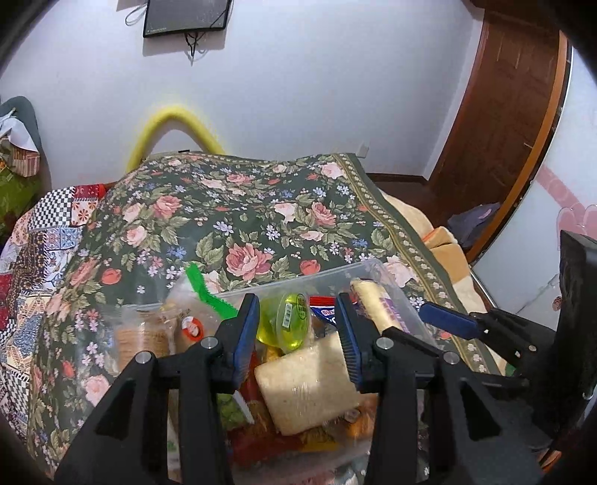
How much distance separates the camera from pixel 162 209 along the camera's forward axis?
0.288 meters

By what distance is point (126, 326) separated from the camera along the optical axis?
93 mm

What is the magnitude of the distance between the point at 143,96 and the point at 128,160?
0.368 m

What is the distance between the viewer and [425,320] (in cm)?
16.0

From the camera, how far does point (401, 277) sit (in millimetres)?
299

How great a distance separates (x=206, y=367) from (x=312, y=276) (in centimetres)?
14.4

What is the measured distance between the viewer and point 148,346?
0.089 m

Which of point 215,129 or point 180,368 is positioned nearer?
point 180,368

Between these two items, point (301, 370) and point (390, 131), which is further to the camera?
point (390, 131)

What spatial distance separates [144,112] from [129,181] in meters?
0.817

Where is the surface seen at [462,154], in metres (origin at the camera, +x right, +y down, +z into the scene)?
(1.371, -0.730, 1.468)

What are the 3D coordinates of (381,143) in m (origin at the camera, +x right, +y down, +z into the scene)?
(0.619, -0.733, 1.535)

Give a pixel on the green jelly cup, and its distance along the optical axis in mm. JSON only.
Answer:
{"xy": [287, 323], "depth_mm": 164}

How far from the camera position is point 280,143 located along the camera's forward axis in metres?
1.282

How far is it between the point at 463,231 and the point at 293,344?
161.9 cm

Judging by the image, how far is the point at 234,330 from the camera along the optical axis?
0.282 ft

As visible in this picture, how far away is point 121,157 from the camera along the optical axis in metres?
0.910

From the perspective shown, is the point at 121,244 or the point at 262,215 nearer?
the point at 121,244
